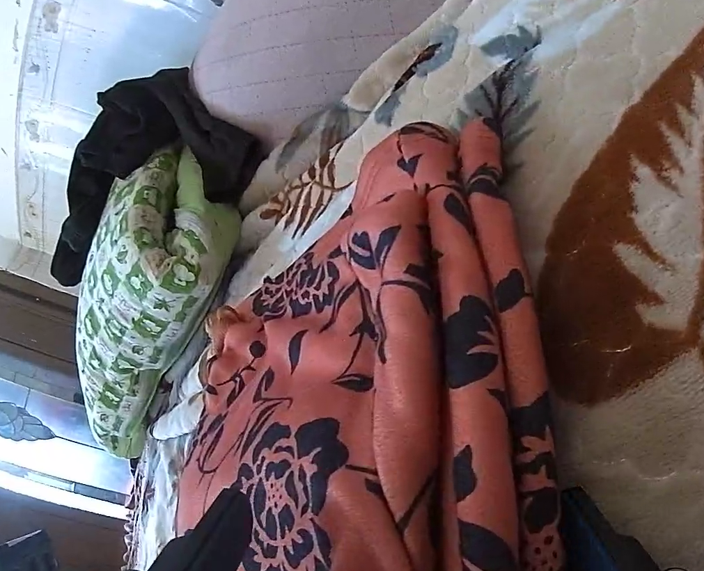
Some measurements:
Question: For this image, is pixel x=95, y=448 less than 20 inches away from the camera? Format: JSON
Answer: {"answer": false}

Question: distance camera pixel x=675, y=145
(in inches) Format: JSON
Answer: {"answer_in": 4.1}

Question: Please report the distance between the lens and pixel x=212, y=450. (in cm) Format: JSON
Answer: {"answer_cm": 20.8}

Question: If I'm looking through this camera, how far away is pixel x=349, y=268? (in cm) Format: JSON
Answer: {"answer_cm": 17.5}

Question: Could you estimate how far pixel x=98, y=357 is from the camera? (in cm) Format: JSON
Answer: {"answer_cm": 51.9}

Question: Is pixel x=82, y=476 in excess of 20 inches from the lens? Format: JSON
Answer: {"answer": true}

